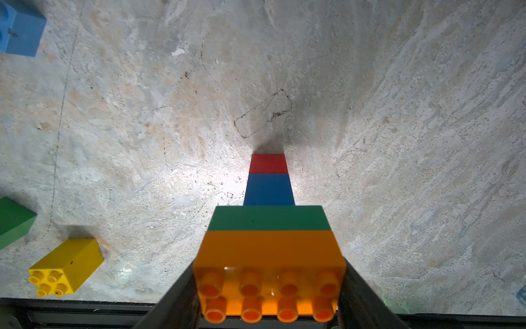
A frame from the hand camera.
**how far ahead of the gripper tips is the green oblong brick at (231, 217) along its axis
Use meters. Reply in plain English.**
Depth-wise, along the approach, the green oblong brick at (231, 217) lies in front of the fingers by 0.015 meters.

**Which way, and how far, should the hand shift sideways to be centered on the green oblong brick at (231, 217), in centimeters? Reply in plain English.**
For the fingers to line up with the green oblong brick at (231, 217), the hand should shift 2.1 centimeters to the left.

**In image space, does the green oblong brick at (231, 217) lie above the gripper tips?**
Yes.

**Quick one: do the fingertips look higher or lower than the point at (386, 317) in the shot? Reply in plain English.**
In the shot, the fingertips appear higher than the point at (386, 317).

